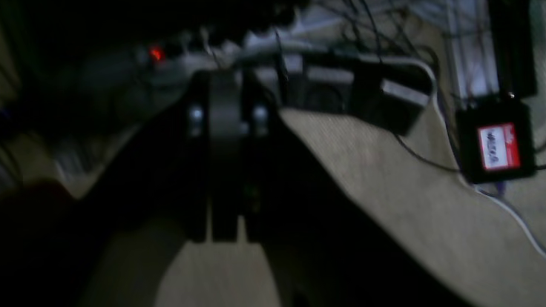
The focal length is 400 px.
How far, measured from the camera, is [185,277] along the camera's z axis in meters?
0.691

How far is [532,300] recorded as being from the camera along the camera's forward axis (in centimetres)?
68.2

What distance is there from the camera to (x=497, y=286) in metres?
0.680

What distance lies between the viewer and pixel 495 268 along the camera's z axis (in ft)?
2.201

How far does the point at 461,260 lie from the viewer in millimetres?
671

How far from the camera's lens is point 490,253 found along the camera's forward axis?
0.663m

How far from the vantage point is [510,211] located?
2.088 feet
